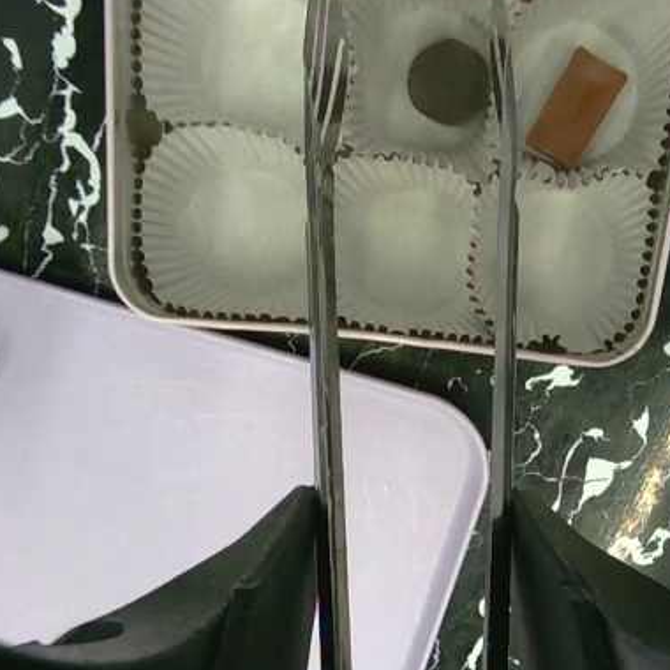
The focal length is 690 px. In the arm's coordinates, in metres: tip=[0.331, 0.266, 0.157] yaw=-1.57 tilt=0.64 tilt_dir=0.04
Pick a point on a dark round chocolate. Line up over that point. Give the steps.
Dark round chocolate: pixel (450, 78)
Spot straight below the gripper: (425, 378)
Gap right in the image ≈ 0.010 m
Gap up in the image ≈ 0.112 m
Image right, in the arm's axes = (cos(yaw), sin(yaw)) = (cos(-1.57), sin(-1.57)) = (0.001, -1.000)
Image up, in the arm's axes = (-sin(yaw), cos(yaw)) = (1.000, 0.001)
Move = gap right * image right + gap up * image up = 0.010 * (0.001, -1.000) + 0.112 * (1.000, 0.001) = (0.112, -0.010) m
New position = tip + move = (0.331, 0.266) + (0.112, -0.010) = (0.443, 0.256) m
Distance to move = sqrt(0.112^2 + (-0.010)^2) = 0.112 m
Lined up before moving (within 0.02 m)? 0.112 >= 0.02, so no
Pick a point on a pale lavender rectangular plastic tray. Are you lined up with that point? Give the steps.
Pale lavender rectangular plastic tray: pixel (120, 445)
Spot straight below the gripper: (425, 378)
Gap right in the image ≈ -0.132 m
Gap up in the image ≈ -0.029 m
Image right, in the arm's axes = (cos(yaw), sin(yaw)) = (cos(-1.57), sin(-1.57)) = (0.001, -1.000)
Image up, in the arm's axes = (-sin(yaw), cos(yaw)) = (1.000, 0.001)
Move = gap right * image right + gap up * image up = -0.132 * (0.001, -1.000) + (-0.029) * (1.000, 0.001) = (-0.029, 0.132) m
New position = tip + move = (0.331, 0.266) + (-0.029, 0.132) = (0.302, 0.398) m
Distance to move = sqrt((-0.029)^2 + 0.132^2) = 0.135 m
Lined up (within 0.02 m)? 0.135 >= 0.02, so no
